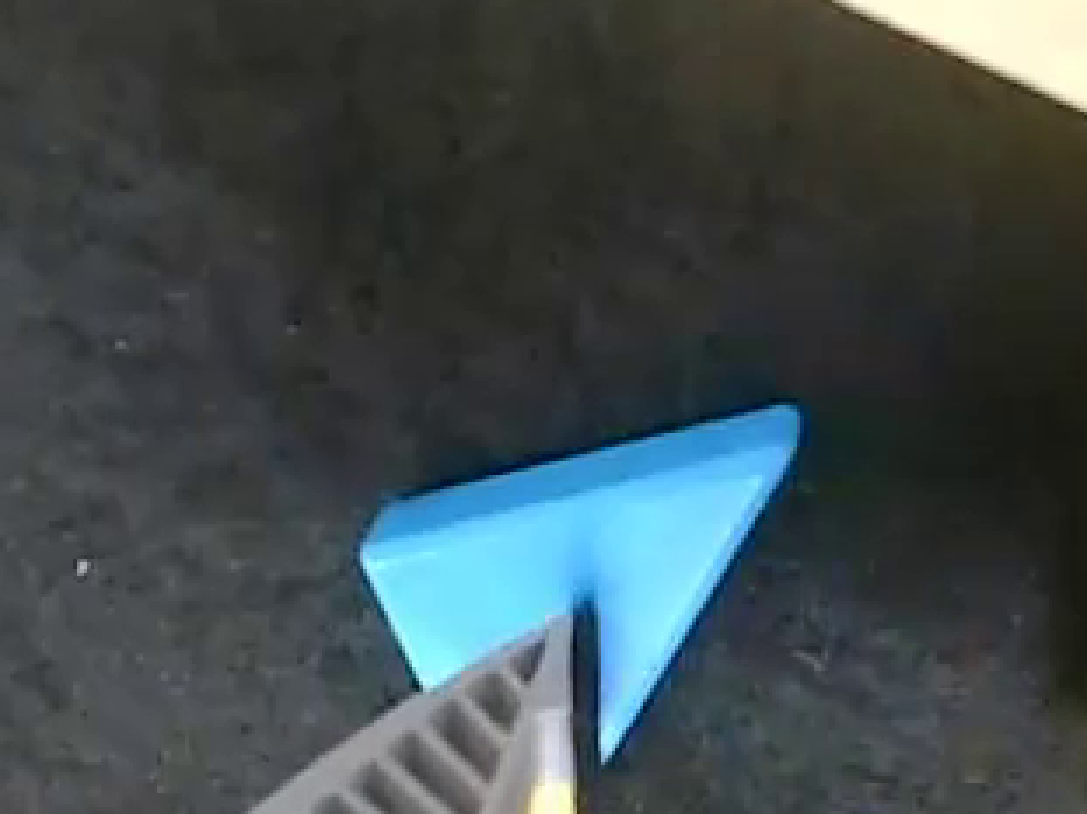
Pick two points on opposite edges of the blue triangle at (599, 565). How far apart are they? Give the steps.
Physical size ~ 2.4 cm
Endpoints: (572, 454), (639, 722)
Size in the image = sqrt((639 - 572)**2 + (722 - 454)**2) = 276 px
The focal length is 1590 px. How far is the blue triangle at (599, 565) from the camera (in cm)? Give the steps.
Depth = focal length * physical size / size in the image = 1590 * 2.4 / 276 = 13.8 cm
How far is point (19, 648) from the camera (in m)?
0.145
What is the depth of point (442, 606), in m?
0.130
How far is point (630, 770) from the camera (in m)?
0.139
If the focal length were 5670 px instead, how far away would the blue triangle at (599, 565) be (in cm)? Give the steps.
Depth = focal length * physical size / size in the image = 5670 * 2.4 / 276 = 49.3 cm
